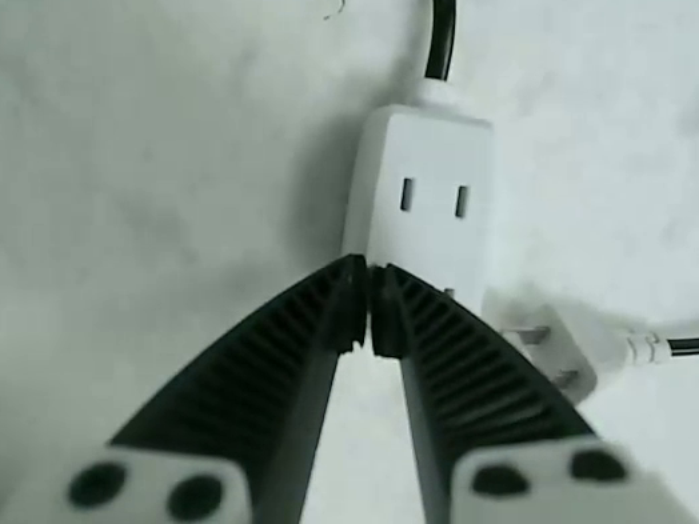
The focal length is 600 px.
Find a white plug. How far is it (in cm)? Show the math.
Position in the image: (419, 216)
Opposite edges: (351, 188), (492, 210)
Size in pixels = √((492 - 351)² + (210 - 188)²) = 143 px
True size ≈ 3.7 cm
Distance from the camera = focal length · true size / size in pixels = 600 · 3.7 / 143 = 15.5 cm
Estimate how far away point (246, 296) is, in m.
0.159
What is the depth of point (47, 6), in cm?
13.6
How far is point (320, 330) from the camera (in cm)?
11.1
